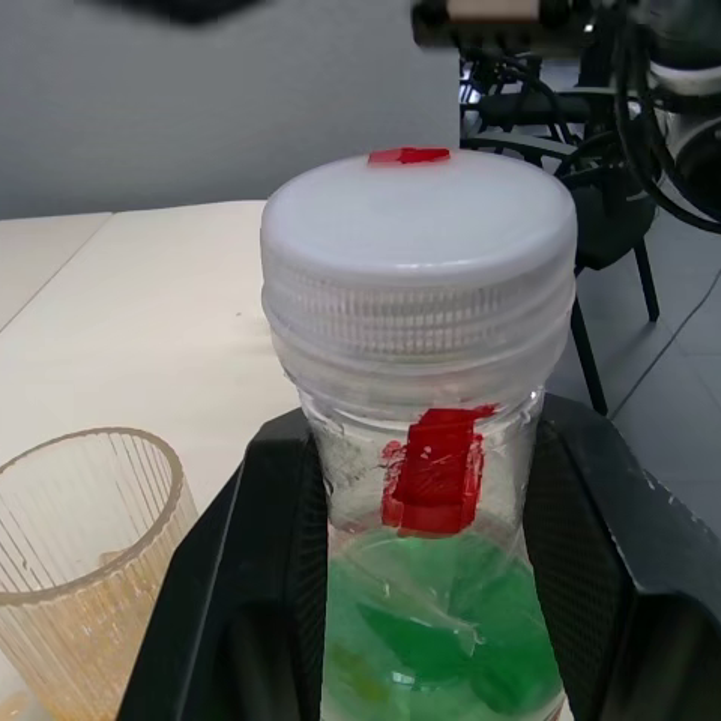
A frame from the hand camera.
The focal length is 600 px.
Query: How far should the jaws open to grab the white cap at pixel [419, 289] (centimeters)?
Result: Somewhere near 3.4 cm.
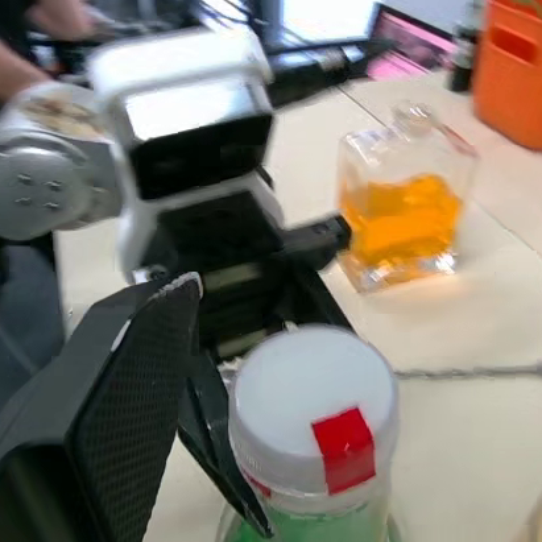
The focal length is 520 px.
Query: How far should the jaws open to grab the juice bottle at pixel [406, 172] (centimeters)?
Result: Somewhere near 9.9 cm.
